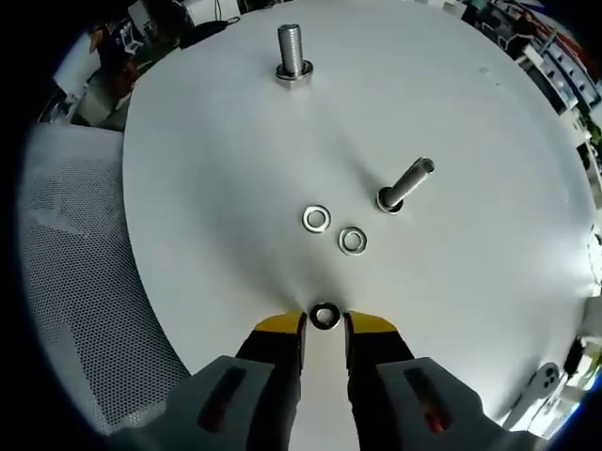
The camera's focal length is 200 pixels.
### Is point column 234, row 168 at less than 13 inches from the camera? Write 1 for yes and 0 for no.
1

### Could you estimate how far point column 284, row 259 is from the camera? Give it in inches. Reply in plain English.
That's 4.9 inches.

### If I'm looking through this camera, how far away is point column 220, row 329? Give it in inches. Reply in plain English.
It's about 4.6 inches away.

